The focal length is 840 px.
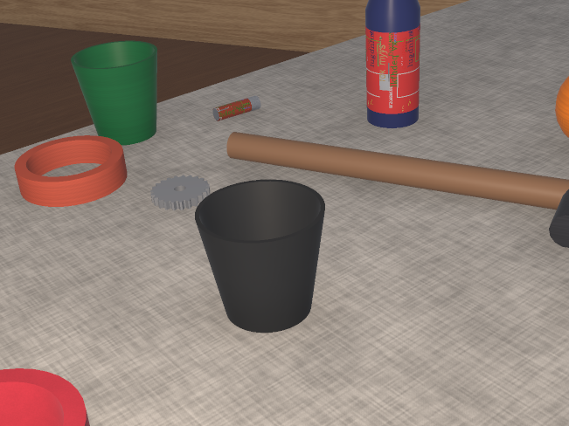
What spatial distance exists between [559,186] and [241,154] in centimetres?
27.7

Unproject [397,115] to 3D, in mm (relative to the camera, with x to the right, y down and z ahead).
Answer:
(108, -94, 810)

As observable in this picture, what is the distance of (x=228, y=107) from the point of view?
0.86 m

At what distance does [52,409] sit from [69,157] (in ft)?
1.27

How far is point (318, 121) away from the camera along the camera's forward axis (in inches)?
33.19

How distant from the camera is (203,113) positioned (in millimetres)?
882

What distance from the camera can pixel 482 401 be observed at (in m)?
0.48

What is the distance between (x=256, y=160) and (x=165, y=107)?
0.19 m

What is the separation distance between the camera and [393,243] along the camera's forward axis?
2.073 ft

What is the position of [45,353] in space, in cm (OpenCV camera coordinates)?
(-15.5, 9.1, 54.0)

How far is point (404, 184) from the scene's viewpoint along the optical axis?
2.302 ft

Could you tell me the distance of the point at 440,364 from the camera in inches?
19.95

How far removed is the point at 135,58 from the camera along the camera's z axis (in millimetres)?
846

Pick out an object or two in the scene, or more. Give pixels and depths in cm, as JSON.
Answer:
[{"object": "cup", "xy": [120, 88], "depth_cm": 78.6}, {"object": "hammer", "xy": [440, 177], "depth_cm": 68.1}, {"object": "battery", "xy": [236, 108], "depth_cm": 86.2}]
